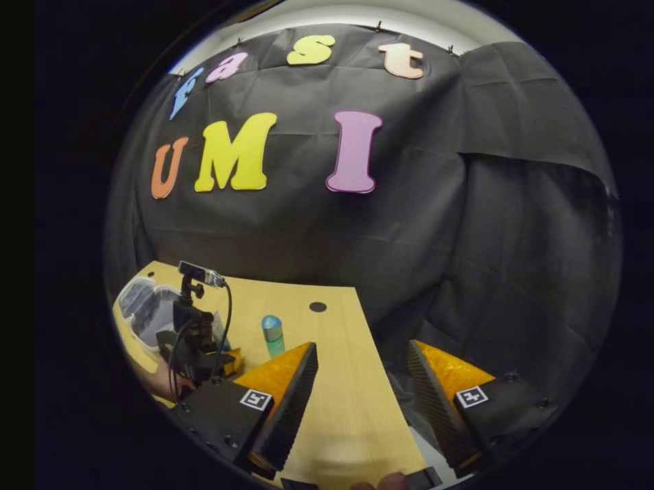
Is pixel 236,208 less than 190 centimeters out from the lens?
yes
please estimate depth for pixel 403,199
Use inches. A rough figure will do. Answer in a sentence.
The estimated depth of pixel 403,199 from the camera is 30 inches.
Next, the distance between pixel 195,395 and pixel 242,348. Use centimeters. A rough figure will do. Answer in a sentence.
The segment joining pixel 195,395 and pixel 242,348 has a length of 49 centimeters.
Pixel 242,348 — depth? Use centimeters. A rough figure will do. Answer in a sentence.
The depth of pixel 242,348 is 48 centimeters.
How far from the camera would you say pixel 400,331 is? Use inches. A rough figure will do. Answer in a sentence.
Looking through the camera, pixel 400,331 is about 37 inches away.
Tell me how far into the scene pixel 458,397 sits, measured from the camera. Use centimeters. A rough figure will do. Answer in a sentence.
Pixel 458,397 is at a depth of 5 centimeters.
